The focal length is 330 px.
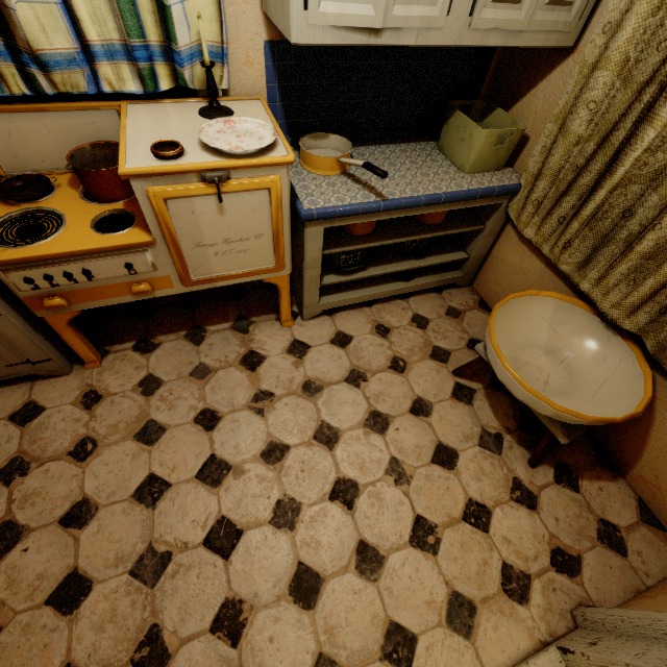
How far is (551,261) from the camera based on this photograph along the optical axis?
174 centimetres

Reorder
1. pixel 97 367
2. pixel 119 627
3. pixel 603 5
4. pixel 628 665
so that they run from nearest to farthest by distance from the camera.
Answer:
pixel 628 665 < pixel 119 627 < pixel 603 5 < pixel 97 367

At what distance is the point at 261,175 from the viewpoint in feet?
4.33

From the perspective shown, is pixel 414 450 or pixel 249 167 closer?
pixel 249 167

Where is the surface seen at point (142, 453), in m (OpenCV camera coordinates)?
(-0.91, 0.58, 1.59)

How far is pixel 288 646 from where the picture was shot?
4.06ft

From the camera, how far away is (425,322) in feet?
7.34

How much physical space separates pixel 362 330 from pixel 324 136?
1.13 m

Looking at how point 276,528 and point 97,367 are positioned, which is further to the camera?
point 97,367

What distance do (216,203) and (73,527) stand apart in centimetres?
147

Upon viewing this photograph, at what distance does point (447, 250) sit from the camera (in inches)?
89.6

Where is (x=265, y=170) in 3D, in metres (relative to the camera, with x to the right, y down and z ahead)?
(-0.27, -0.64, 1.31)

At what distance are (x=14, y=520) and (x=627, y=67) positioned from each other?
121 inches

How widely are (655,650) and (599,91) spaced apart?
200 centimetres

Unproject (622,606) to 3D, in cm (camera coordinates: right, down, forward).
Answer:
(120, 113, 139)

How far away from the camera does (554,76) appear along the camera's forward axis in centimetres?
163

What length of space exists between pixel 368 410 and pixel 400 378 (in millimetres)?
289

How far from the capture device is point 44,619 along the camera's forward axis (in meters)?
1.23

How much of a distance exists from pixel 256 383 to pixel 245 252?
0.72 m

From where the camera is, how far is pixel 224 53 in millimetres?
1434

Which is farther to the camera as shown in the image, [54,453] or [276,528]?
[54,453]

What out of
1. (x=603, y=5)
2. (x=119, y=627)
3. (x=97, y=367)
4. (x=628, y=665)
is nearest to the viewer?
(x=628, y=665)

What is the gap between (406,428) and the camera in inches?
70.2
